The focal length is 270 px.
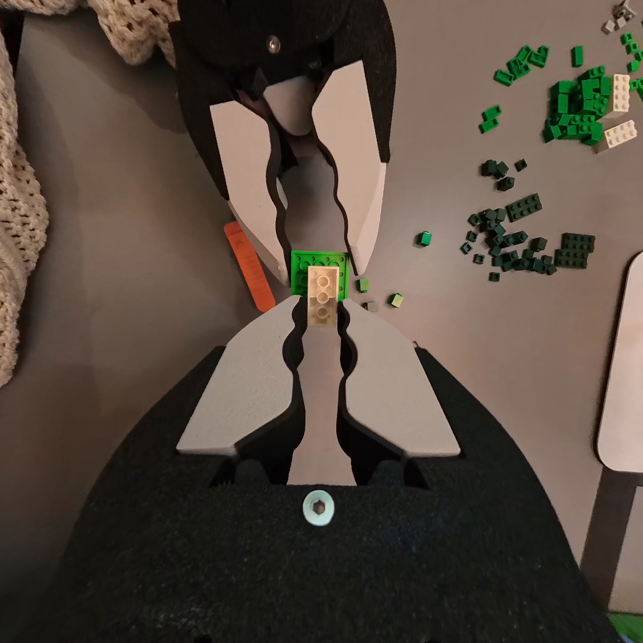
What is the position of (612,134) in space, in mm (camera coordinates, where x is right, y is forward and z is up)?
(266, 246, 171)

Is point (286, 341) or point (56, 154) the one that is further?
point (56, 154)

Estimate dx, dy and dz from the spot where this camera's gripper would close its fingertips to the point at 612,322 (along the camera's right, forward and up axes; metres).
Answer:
(0.291, 0.127, -0.010)

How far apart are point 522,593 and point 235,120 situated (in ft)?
0.571

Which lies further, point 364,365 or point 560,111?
point 560,111

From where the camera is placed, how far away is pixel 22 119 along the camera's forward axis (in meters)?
0.190

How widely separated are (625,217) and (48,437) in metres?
0.543

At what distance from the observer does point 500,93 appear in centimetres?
24.0

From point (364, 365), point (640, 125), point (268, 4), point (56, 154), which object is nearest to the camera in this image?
point (364, 365)

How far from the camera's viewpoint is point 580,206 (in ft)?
0.845

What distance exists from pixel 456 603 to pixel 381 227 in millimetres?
230

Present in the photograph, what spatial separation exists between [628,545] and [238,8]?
543 mm

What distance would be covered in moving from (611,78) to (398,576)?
0.416 metres

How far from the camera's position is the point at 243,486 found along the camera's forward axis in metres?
0.052

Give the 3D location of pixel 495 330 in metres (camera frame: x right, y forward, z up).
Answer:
(0.163, 0.253, -0.009)

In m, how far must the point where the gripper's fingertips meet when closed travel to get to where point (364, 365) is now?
0.063

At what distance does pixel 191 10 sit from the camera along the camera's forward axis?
0.111 m

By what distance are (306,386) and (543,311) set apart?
0.237m

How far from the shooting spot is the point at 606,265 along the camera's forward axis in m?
0.265

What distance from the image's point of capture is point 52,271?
198 millimetres

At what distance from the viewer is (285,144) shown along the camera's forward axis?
6.60 inches

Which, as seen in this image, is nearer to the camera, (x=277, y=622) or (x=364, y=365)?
(x=277, y=622)

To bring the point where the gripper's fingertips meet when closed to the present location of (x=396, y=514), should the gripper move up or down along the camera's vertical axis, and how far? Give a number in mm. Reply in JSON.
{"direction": "down", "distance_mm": 44}

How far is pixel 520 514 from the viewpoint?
2.06 inches

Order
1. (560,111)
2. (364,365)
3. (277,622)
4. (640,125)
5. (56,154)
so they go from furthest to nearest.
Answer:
(640,125) > (560,111) > (56,154) > (364,365) > (277,622)

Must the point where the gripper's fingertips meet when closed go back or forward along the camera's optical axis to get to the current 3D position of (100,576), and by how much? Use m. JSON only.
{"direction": "back", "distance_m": 0.102}

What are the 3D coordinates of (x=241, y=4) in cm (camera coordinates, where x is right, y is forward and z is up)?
(-3.2, 10.9, 12.8)
